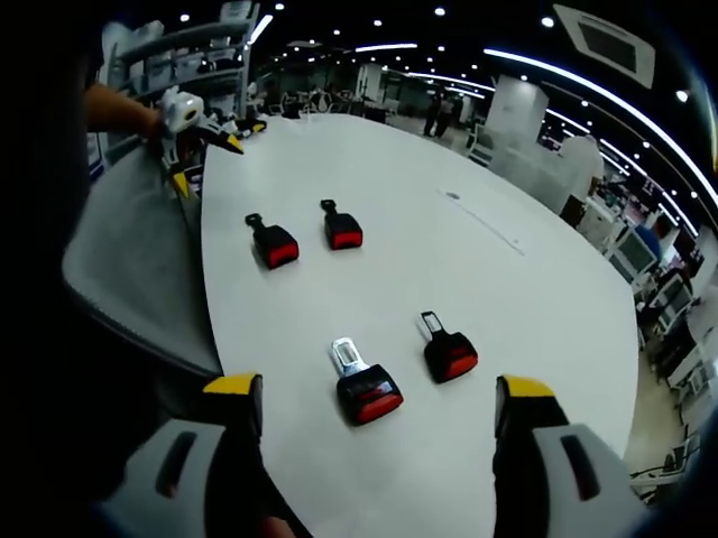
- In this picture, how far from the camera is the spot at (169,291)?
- 21.0cm
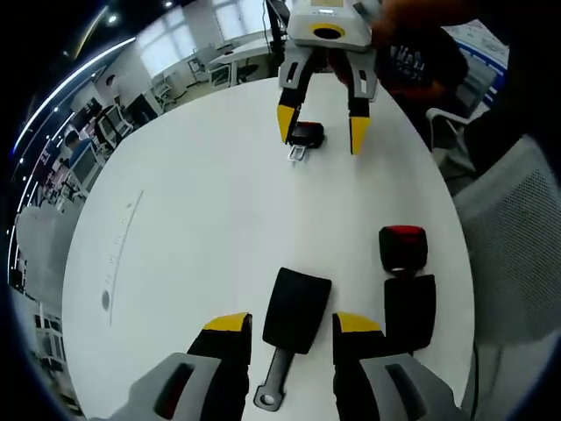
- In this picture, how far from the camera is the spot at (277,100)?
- 36.2cm
